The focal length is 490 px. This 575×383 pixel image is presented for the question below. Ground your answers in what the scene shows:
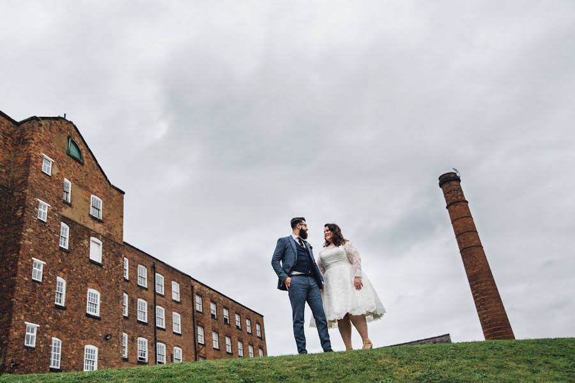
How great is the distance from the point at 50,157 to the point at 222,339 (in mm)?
26821

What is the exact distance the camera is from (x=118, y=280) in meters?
27.1

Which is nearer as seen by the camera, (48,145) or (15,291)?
(15,291)

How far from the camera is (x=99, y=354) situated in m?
23.9

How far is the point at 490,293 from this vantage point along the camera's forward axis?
3020cm

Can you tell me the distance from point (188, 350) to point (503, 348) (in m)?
32.1

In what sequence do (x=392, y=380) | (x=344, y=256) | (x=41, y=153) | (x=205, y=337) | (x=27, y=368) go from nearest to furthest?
(x=392, y=380) < (x=344, y=256) < (x=27, y=368) < (x=41, y=153) < (x=205, y=337)

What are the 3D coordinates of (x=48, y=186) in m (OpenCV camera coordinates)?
(-11.66, -0.27, 23.77)

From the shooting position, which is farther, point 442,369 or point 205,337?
point 205,337

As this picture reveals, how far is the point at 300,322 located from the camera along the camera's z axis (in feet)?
29.6

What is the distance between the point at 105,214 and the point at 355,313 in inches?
871

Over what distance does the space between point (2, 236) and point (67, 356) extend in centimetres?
605

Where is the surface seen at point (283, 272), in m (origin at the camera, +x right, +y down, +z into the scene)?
(-0.08, 1.52, 9.05)

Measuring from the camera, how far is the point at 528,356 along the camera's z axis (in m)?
9.97

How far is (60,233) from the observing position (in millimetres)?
23641

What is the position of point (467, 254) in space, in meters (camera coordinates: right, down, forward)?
(11.80, 4.13, 31.91)

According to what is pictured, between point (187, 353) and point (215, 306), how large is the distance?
7.99 m

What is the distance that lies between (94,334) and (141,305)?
35.0ft

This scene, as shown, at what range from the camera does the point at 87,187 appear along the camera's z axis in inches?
1061

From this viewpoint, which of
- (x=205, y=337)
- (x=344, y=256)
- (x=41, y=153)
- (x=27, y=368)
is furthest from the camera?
(x=205, y=337)

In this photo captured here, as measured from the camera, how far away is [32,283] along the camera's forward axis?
21078mm

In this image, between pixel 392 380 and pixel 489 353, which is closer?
pixel 392 380

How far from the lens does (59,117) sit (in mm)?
26250
